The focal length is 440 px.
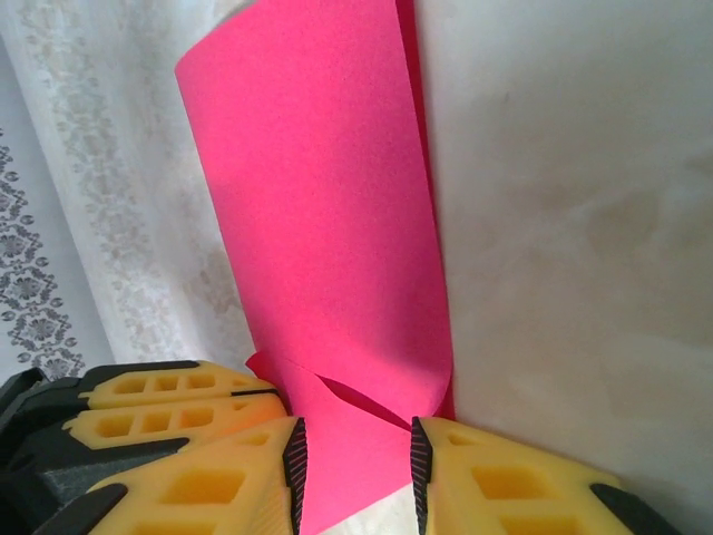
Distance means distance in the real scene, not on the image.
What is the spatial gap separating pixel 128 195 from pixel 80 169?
15.5cm

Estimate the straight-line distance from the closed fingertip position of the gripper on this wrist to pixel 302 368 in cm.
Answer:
4.8

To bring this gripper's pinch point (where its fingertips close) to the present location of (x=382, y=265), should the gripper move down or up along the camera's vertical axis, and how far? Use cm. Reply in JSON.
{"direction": "up", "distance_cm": 3.7}

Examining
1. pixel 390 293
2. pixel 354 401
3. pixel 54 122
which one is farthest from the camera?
pixel 54 122

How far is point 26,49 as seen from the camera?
42.0 centimetres

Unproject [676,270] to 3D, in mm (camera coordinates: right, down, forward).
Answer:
(39, 0, 52)

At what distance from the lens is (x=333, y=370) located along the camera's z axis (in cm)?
12.3

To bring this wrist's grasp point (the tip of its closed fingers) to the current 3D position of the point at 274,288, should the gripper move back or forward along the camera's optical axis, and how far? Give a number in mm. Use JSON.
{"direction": "forward", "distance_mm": 43}

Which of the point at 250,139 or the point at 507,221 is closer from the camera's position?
the point at 507,221

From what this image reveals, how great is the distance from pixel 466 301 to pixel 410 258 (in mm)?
15

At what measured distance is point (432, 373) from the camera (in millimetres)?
92

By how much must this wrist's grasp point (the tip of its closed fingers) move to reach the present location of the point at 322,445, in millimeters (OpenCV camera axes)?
(-12, 20, 48)

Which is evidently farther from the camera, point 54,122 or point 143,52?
point 54,122

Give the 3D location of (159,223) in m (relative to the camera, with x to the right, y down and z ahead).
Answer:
(-0.102, -0.025, 0.225)

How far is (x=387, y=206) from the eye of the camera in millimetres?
88

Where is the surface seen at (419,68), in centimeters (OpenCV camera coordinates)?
(1.0, -3.4, 7.2)

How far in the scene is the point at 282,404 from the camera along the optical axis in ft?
0.511

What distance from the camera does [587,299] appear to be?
6.2cm

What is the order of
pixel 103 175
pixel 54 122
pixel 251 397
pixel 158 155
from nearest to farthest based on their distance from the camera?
pixel 251 397
pixel 158 155
pixel 103 175
pixel 54 122

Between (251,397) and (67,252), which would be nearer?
(251,397)

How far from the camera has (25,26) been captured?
1.264ft

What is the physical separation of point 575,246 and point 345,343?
6.7 cm

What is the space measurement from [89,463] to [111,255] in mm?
301

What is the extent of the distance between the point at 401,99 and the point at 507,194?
0.085 feet

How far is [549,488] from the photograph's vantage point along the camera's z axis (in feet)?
0.214

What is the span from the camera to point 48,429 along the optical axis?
0.133 meters

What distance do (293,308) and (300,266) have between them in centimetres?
1.6
